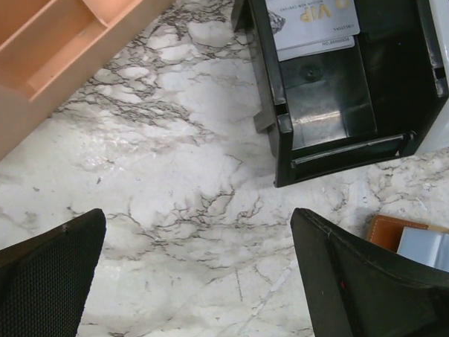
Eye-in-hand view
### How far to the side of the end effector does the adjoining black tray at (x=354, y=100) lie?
Right by 0.136 m.

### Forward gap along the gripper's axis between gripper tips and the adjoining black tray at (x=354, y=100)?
0.156 m.

